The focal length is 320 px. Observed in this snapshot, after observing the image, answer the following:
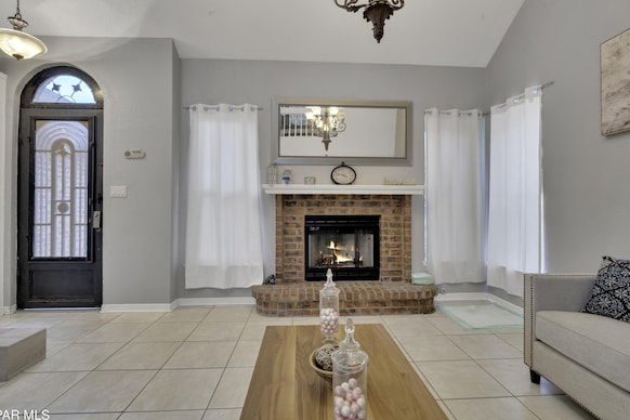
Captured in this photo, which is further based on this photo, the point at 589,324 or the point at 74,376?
the point at 74,376

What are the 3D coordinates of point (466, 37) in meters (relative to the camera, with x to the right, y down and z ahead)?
(1.73, -1.98, 3.61)

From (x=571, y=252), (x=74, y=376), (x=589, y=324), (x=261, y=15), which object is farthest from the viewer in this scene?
(x=261, y=15)

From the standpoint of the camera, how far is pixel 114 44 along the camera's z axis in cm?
355

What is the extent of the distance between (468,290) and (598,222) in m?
1.75

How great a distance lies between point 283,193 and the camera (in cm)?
371

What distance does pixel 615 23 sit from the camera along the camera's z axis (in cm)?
235

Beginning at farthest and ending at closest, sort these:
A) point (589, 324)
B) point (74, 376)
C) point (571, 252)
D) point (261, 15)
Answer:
point (261, 15), point (571, 252), point (74, 376), point (589, 324)

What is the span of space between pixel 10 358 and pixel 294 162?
2.90m

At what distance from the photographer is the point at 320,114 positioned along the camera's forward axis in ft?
12.6

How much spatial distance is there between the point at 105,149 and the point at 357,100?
115 inches

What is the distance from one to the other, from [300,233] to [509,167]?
8.03ft

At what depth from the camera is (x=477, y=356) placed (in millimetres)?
2434

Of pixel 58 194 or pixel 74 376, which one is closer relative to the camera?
pixel 74 376

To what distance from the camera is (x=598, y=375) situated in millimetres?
1586

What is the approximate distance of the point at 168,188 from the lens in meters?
3.56

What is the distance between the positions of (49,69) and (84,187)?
1407mm

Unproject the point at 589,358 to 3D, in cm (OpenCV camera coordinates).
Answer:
(138, 75, 160)

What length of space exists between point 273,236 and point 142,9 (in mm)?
2749

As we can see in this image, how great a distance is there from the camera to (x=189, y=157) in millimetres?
3757

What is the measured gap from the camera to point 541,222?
10.1ft

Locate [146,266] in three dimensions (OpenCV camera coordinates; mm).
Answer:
(-1848, 623, 3563)

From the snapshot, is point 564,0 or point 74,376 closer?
point 74,376
